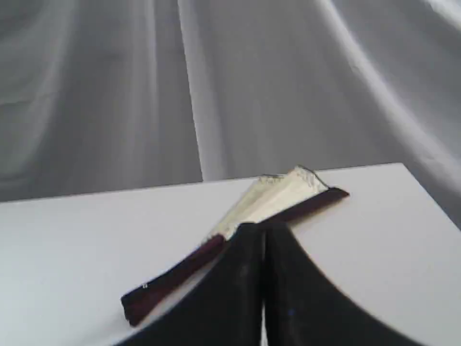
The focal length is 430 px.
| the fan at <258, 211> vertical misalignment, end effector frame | 19.8 centimeters down. |
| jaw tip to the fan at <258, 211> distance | 44.7 centimeters. |
